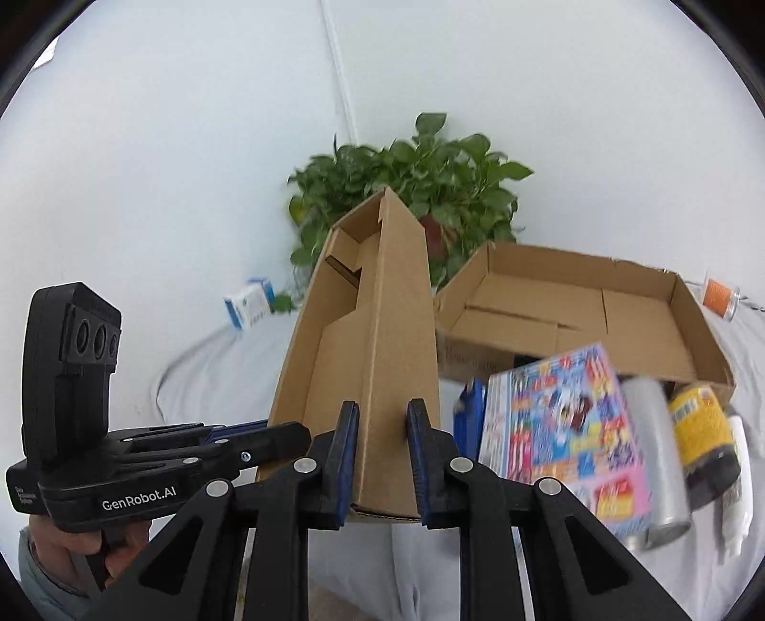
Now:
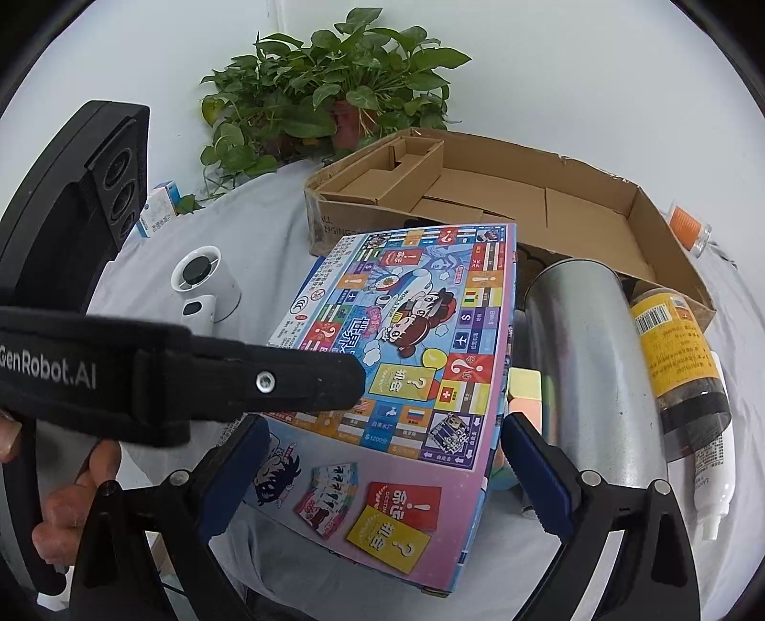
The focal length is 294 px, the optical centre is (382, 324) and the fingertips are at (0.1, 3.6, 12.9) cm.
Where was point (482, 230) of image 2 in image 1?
[584, 353]
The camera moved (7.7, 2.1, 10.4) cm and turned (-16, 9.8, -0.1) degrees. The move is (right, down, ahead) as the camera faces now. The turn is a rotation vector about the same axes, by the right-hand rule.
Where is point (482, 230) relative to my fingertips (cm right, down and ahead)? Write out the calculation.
In image 1: (584, 353)
Lens distortion: too large to triangulate
Estimated depth ≈ 16.9 cm
Right of the camera ≈ 6.2 cm
Down from the camera ≈ -5.9 cm
Offset = (right, down, depth) − fingertips = (6.2, -5.9, 16.9) − (0.1, 3.6, 12.9) = (6.1, -9.5, 4.0) cm
Between the fingers? no
